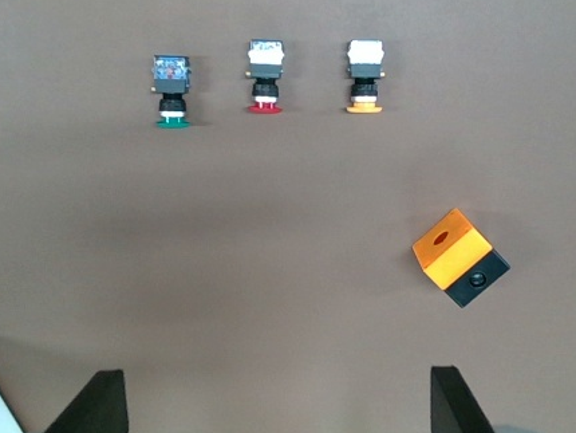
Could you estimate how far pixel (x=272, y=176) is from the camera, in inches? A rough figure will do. 24in
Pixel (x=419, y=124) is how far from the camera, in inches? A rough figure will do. 23in
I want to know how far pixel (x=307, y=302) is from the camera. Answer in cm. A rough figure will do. 66cm
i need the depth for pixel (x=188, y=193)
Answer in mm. 622mm
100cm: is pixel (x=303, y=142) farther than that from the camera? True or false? false
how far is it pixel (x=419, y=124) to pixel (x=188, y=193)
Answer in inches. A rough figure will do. 11in
